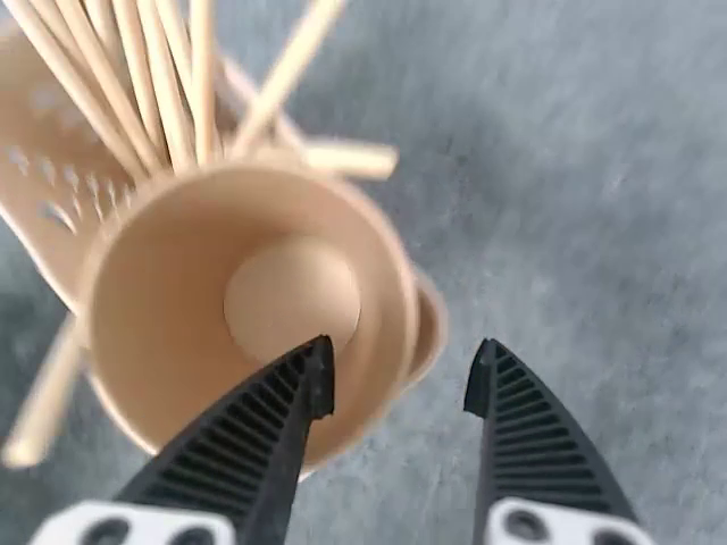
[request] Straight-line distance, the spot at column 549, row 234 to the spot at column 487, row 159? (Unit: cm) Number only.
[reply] 5.7
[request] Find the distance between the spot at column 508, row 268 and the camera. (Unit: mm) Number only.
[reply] 298
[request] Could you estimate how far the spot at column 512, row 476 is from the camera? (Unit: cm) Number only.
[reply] 8.8
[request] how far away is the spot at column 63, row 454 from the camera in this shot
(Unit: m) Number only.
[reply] 0.287
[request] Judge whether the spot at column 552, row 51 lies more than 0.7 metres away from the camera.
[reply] no
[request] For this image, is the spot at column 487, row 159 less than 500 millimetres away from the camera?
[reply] yes
